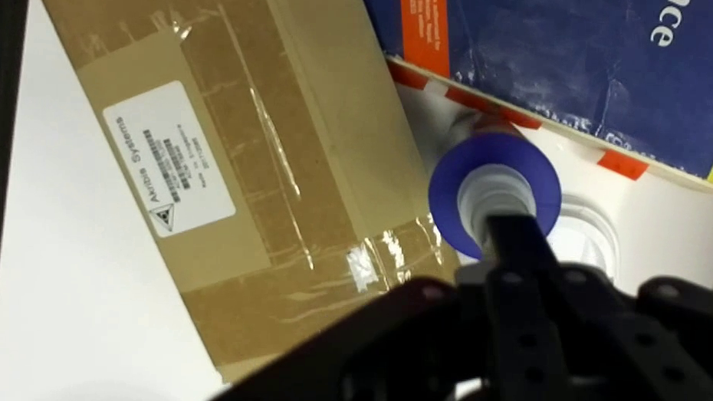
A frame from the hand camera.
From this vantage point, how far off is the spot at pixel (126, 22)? Approximately 29.3cm
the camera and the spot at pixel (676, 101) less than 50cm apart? Yes
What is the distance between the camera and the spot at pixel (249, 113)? Approximately 29.3cm
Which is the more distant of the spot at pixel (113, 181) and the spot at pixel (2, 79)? The spot at pixel (2, 79)
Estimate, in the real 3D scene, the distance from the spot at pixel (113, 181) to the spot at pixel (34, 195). Approximately 5.2cm
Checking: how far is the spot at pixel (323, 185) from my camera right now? Approximately 29.6cm
